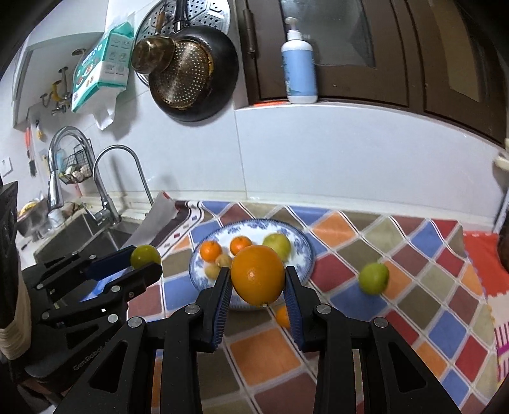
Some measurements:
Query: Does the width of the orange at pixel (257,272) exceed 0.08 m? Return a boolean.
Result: false
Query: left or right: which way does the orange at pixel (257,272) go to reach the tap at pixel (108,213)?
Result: left
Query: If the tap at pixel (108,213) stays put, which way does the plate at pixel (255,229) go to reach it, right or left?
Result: left
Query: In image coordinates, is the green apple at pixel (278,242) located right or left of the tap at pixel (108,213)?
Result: right
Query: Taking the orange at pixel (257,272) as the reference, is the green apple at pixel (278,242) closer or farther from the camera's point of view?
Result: farther
